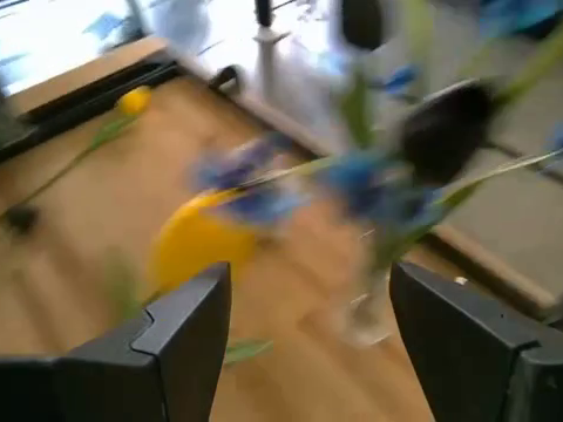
- Relative to the camera, is the yellow flower at pixel (135, 101) nearer than the surface at (303, 337)? Write 1 for yes and 0 for no.
= 0
- What distance separates the surface at (40, 194) from the camera, in centimetres? Digits only.
= 55.9
- Is it the surface at (426, 317) or the surface at (461, 242) that's farther from the camera?
= surface at (461, 242)
